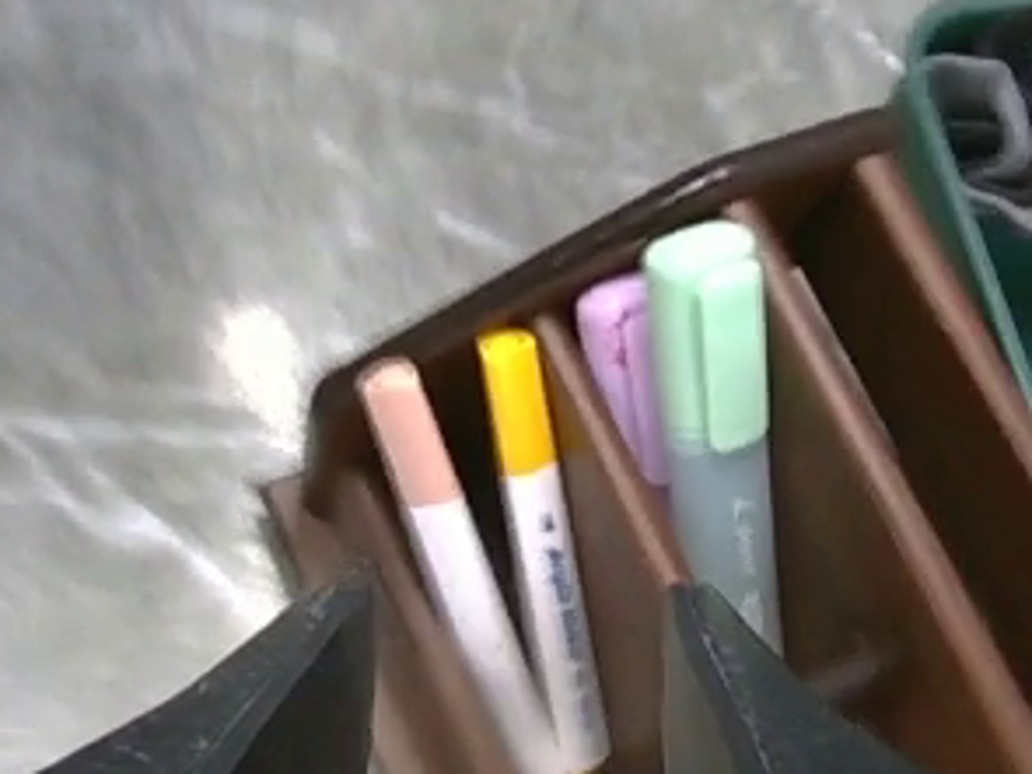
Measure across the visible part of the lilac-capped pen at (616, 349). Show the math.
Real span ≈ 3.8 cm
Endpoints: (608, 280), (630, 454)
Apparent span = √((630 − 608)² + (454 − 280)²) = 175 px
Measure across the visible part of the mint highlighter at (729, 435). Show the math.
Real span ≈ 2.1 cm
Endpoints: (667, 441), (768, 432)
Apparent span = √((768 − 667)² + (441 − 432)²) = 101 px
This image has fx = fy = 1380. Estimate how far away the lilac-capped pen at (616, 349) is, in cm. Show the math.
Distance from the camera = focal length × real span / apparent span = 1380 × 3.8 / 175 = 30.0 cm
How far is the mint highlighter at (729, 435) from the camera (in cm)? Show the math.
Distance from the camera = focal length × real span / apparent span = 1380 × 2.1 / 101 = 28.7 cm
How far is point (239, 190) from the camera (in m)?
0.413
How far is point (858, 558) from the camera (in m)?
0.285
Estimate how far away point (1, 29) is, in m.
0.415
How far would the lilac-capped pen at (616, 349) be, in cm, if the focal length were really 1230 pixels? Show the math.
Distance from the camera = focal length × real span / apparent span = 1230 × 3.8 / 175 = 26.7 cm
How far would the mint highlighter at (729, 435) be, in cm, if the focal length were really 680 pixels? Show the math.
Distance from the camera = focal length × real span / apparent span = 680 × 2.1 / 101 = 14.1 cm
